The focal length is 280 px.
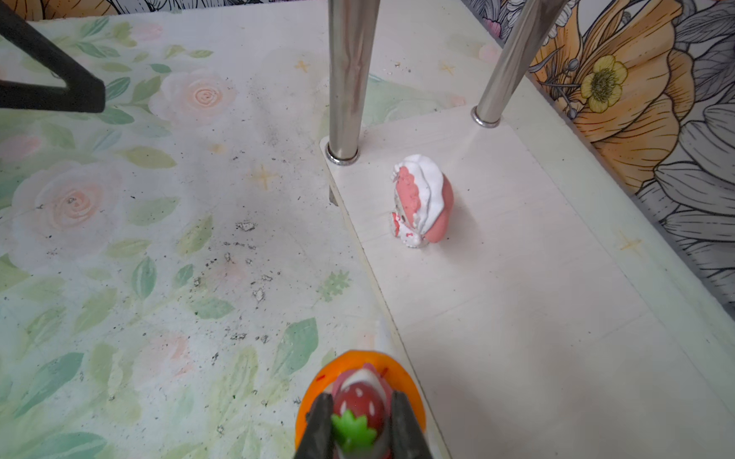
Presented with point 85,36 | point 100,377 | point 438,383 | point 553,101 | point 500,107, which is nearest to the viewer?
point 438,383

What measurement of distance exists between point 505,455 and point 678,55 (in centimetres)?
44.8

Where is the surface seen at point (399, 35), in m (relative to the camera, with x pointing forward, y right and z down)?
(0.474, 0.051, -0.289)

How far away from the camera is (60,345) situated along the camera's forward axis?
21.3 cm

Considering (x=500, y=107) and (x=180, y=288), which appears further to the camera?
(x=500, y=107)

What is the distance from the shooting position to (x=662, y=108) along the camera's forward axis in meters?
0.361

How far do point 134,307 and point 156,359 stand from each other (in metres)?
0.049

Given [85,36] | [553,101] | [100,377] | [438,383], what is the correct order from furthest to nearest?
1. [553,101]
2. [85,36]
3. [100,377]
4. [438,383]

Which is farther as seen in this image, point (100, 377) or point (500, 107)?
point (500, 107)

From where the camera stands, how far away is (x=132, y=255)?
25.4cm

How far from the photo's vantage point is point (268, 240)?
0.913 feet

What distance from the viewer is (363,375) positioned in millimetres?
92

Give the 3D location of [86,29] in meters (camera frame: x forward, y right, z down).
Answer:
(0.383, -0.370, -0.246)

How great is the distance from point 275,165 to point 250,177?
0.097 feet

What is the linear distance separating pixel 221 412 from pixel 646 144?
1.827 feet

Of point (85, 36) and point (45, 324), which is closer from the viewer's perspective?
point (45, 324)

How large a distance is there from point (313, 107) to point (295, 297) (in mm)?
237

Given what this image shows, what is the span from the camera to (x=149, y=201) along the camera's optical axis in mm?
281

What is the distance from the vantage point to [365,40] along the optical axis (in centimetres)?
17.8

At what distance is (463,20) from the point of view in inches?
20.44

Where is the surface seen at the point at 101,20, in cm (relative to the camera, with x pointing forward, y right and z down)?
(39.6, -36.1, -26.6)

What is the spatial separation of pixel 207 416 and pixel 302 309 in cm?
10.2

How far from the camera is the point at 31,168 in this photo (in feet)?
0.923
